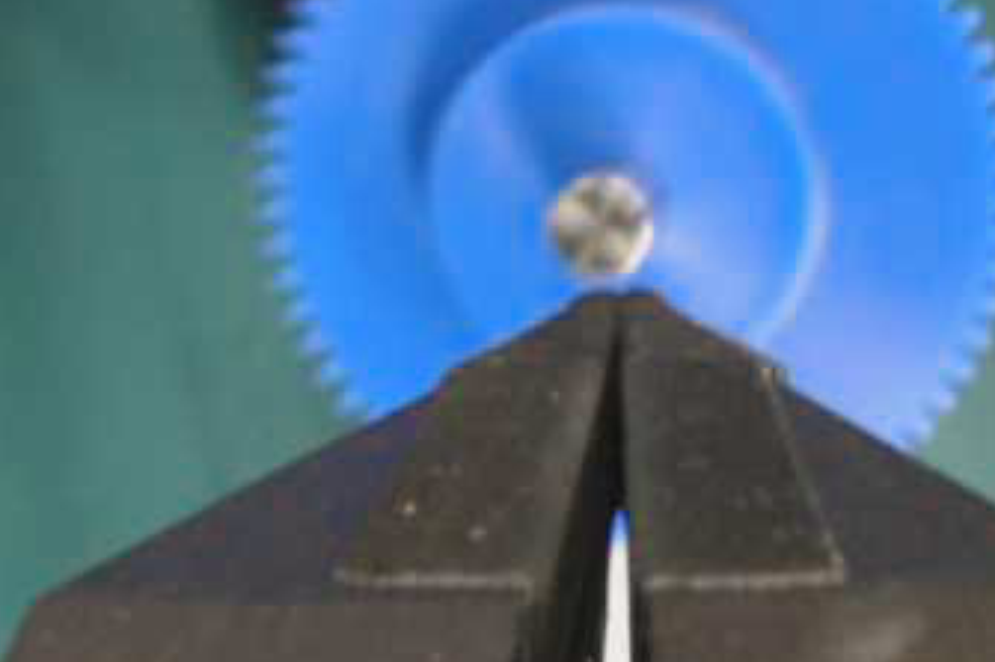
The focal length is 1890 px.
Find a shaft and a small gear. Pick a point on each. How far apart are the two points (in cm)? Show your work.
Shaft: pixel (604, 224), depth: about 22.0 cm
Small gear: pixel (646, 135), depth: about 23.4 cm
Gap across the image: about 1.2 cm
Depth gap = 23.4 - 22.0 = 1.4 cm
Distance = sqrt(gap across the image^2 + depth gap^2) = sqrt(1.2^2 + 1.4^2) = 1.8 cm
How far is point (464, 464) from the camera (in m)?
0.12
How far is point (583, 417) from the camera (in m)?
0.13
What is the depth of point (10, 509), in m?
0.32
